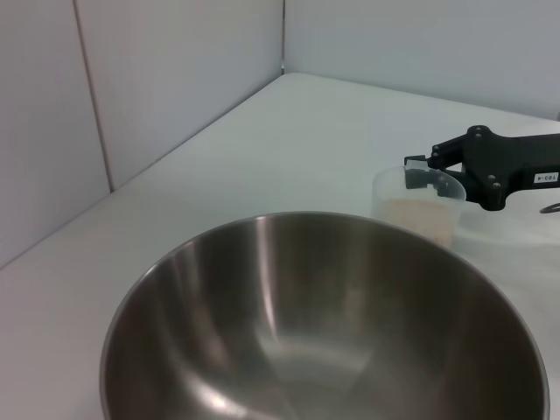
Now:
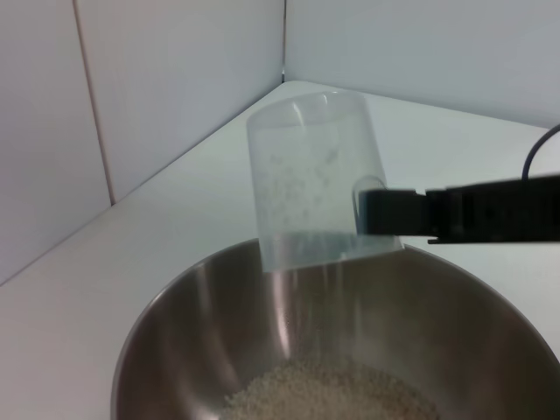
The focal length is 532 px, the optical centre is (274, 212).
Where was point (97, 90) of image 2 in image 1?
[96, 80]
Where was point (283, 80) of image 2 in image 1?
[282, 73]
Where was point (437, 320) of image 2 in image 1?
[415, 297]
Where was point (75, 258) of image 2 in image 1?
[76, 242]
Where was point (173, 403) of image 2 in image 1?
[163, 373]
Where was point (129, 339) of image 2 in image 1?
[119, 310]
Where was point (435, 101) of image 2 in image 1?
[431, 91]
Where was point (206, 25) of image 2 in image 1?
[203, 17]
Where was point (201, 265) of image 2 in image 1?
[190, 244]
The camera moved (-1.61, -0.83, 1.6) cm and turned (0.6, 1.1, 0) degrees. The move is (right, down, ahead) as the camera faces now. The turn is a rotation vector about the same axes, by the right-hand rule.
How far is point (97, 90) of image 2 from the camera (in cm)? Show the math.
In image 1: (96, 80)
Lens distortion: small
With the camera's turn undone = (96, 80) rotated by (-0.6, -1.1, 0) degrees = (85, 85)
Disparity in x = 85 - 97 = -12 px
Pixels from centre = 85 - 274 = -189 px
Depth = (focal length · move right - pixels from centre · move ahead) / disparity = (532 · (-1.61) - (-189) · 1.6) / (-12) = (-856.52 - (-302.4)) / (-12) = -554.12 / (-12) = 46.2 cm
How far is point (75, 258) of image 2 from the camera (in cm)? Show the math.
In image 1: (76, 242)
Lens distortion: small
With the camera's turn undone = (76, 242) rotated by (-0.6, -1.1, 0) degrees = (64, 248)
Disparity in x = 64 - 75 = -11 px
Pixels from centre = 64 - 274 = -210 px
Depth = (focal length · move right - pixels from centre · move ahead) / disparity = (532 · (-1.61) - (-210) · 1.6) / (-11) = (-856.52 - (-336)) / (-11) = -520.52 / (-11) = 47.3 cm
